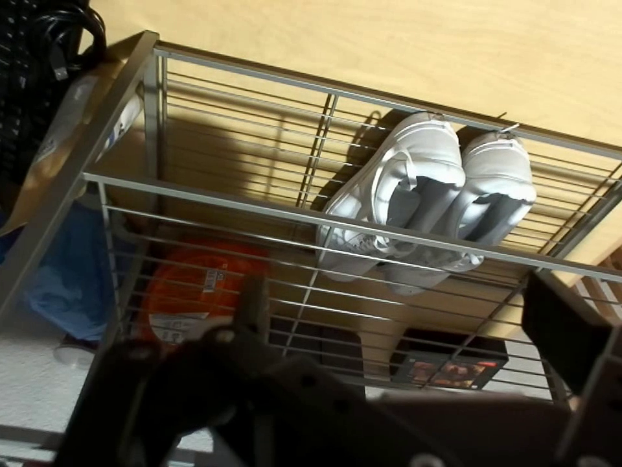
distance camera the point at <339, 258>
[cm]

64.4

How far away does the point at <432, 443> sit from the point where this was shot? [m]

0.074

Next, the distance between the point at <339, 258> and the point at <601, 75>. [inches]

14.4

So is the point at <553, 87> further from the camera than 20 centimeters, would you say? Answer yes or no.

Yes.

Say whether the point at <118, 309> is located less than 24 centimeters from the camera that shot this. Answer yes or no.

No.

